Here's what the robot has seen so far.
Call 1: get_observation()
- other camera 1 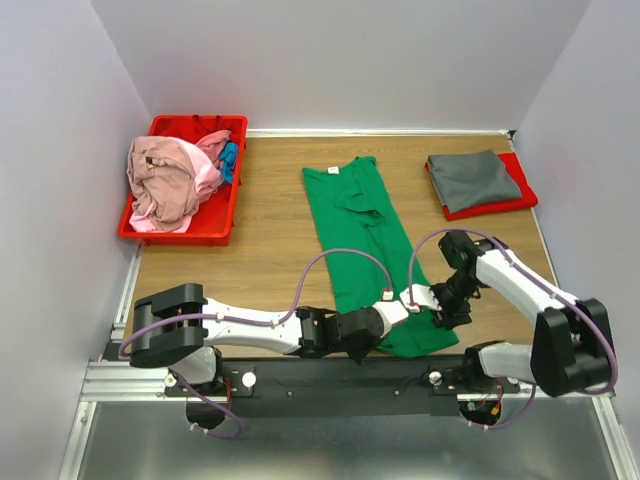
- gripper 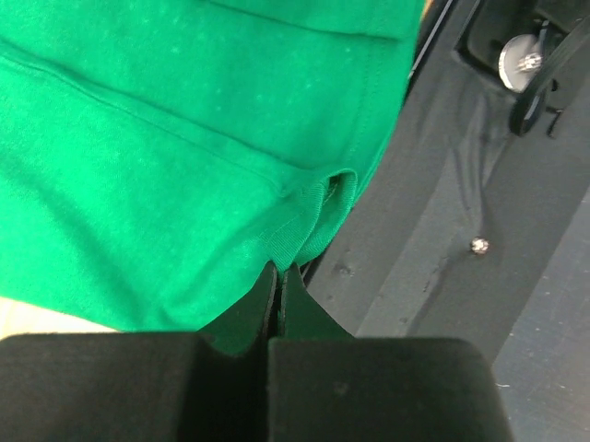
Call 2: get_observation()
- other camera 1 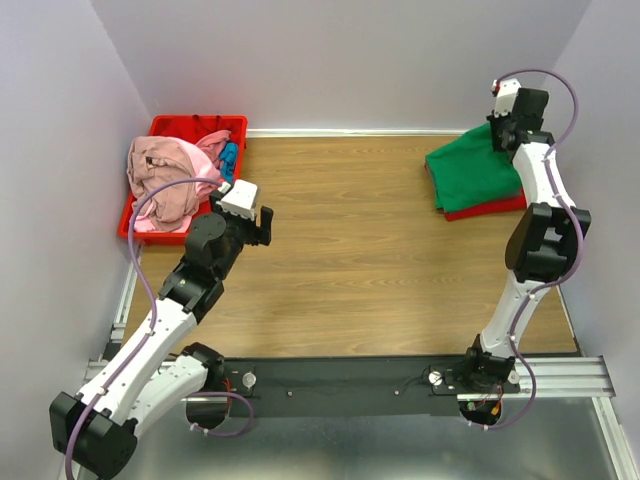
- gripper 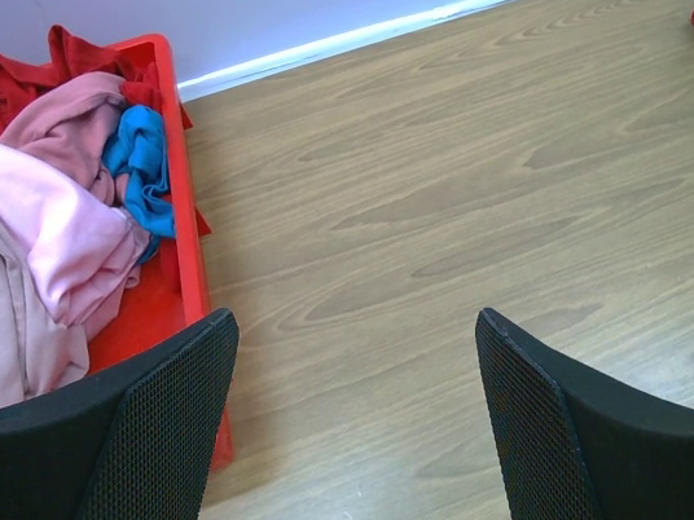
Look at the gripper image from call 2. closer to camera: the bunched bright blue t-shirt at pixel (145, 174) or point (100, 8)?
the bunched bright blue t-shirt at pixel (145, 174)
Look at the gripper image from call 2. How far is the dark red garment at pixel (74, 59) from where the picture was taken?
16.8 in
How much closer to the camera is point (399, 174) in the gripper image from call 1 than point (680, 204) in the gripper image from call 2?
9.0 in
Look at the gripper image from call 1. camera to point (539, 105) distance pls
6.9 in
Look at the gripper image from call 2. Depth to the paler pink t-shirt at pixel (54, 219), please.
14.8 in
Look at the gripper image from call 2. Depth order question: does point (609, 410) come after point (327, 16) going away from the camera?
no
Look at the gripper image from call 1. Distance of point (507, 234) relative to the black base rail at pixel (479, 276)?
1.1 in
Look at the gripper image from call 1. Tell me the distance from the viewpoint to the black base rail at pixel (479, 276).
8.1 in
